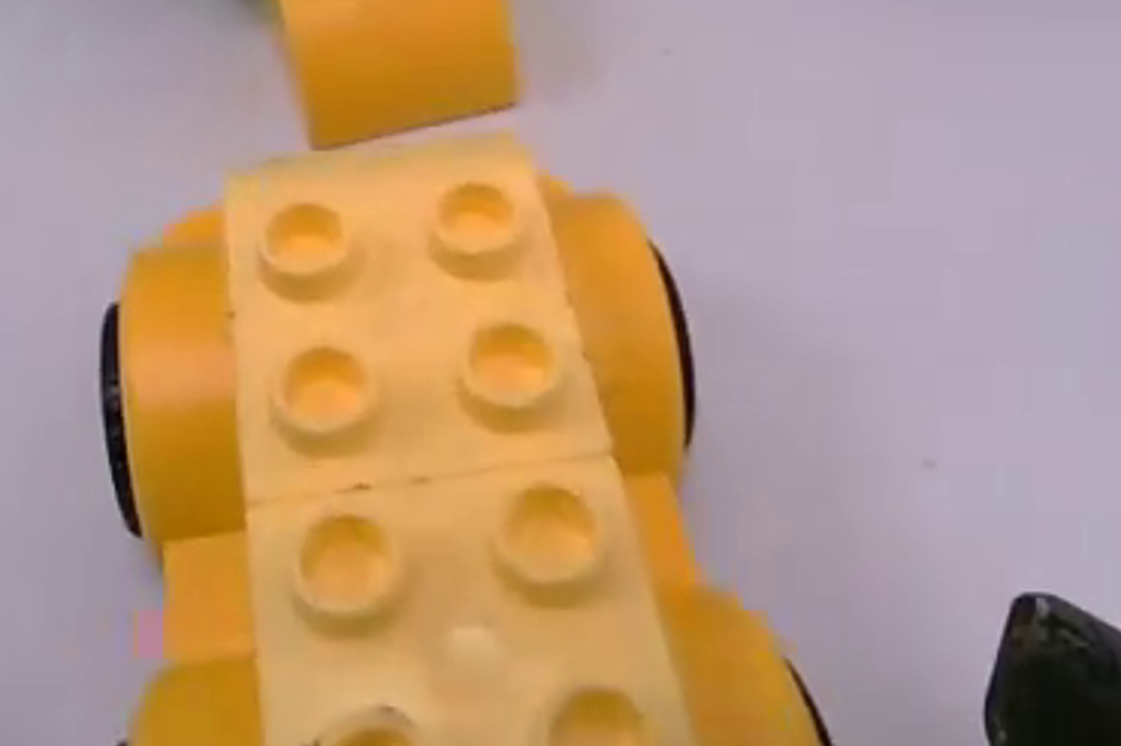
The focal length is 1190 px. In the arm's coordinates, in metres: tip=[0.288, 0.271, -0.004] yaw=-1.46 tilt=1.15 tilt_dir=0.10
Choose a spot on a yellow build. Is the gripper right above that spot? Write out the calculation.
Yellow build: pixel (460, 714)
Going straight down, the gripper lands at: (417, 671)
Error right in the image ≈ 0.003 m
Error up in the image ≈ -0.005 m
Image right, in the arm's axes = (cos(yaw), sin(yaw)) = (cos(-1.46), sin(-1.46)) = (0.111, -0.994)
Image up, in the arm's axes = (-sin(yaw), cos(yaw)) = (0.994, 0.111)
Move = error right * image right + error up * image up = 0.003 * (0.111, -0.994) + (-0.005) * (0.994, 0.111) = (-0.005, -0.004) m
Goal = tip + move = (0.288, 0.271) + (-0.005, -0.004) = (0.283, 0.267) m
Length of the move = sqrt((-0.005)^2 + (-0.004)^2) = 0.006 m
Lined up (within 0.02 m)? 0.006 < 0.02, so yes
